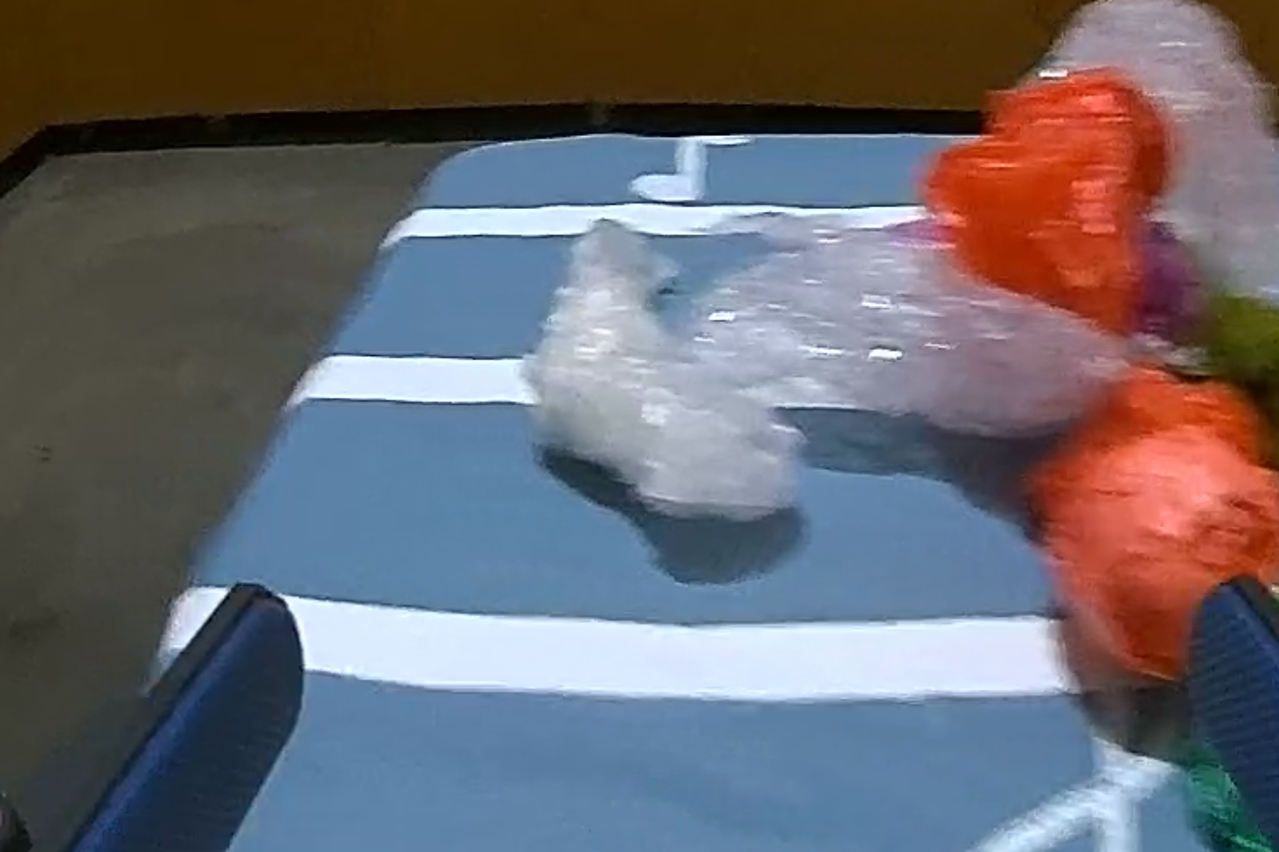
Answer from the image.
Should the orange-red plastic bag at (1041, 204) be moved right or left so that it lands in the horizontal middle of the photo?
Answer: Left
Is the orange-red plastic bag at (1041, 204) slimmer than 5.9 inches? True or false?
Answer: True
